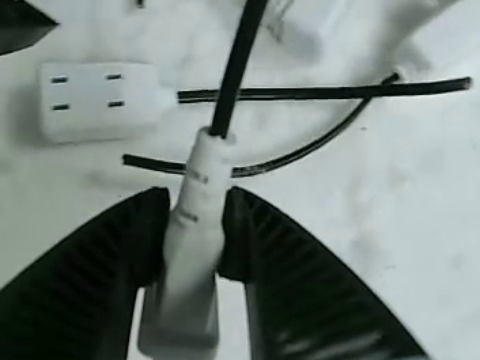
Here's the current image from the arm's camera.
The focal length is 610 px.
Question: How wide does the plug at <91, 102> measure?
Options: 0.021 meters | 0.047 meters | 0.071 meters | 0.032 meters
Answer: 0.032 meters

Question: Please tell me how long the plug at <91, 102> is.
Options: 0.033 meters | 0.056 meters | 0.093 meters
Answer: 0.056 meters

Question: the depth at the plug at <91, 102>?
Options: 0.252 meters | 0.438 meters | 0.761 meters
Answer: 0.252 meters

